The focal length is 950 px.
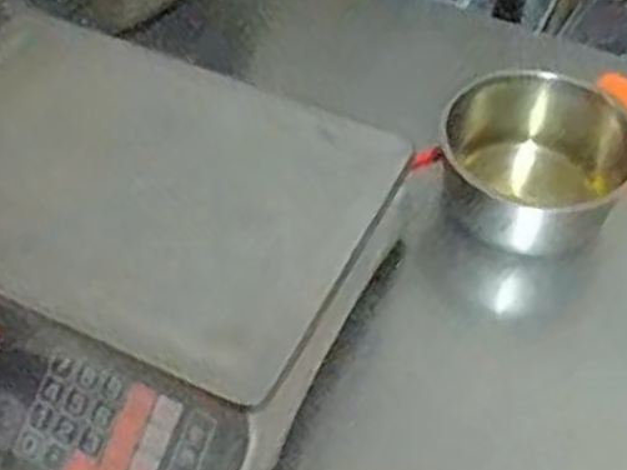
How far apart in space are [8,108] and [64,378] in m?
0.203

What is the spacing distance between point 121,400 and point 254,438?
0.275 feet

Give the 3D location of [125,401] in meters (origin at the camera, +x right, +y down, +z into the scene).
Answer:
(-0.111, 0.098, 0.552)

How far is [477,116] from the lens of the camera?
73.2 cm

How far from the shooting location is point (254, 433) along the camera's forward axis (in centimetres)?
53.2

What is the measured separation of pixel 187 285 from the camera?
0.565m

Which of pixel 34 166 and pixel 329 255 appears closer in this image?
pixel 329 255

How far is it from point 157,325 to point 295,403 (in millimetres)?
94

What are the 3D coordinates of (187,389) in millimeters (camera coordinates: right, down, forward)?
(-73, 90, 545)

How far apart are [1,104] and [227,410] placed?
0.275m

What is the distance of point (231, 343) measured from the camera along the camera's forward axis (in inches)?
21.52

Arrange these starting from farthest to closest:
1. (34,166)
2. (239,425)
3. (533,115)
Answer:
1. (533,115)
2. (34,166)
3. (239,425)

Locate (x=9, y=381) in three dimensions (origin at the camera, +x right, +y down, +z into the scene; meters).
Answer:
(-0.185, 0.090, 0.569)

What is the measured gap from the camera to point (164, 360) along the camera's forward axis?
1.812ft

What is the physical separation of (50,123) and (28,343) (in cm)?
15.8

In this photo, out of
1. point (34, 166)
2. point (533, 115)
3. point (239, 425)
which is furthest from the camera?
point (533, 115)

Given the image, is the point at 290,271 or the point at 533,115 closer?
the point at 290,271

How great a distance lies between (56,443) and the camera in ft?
1.815

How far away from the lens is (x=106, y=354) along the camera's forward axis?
0.559 m

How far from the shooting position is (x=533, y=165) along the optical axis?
0.753m

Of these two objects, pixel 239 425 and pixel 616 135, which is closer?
pixel 239 425

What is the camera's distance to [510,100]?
2.389 feet

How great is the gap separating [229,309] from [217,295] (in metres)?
0.012
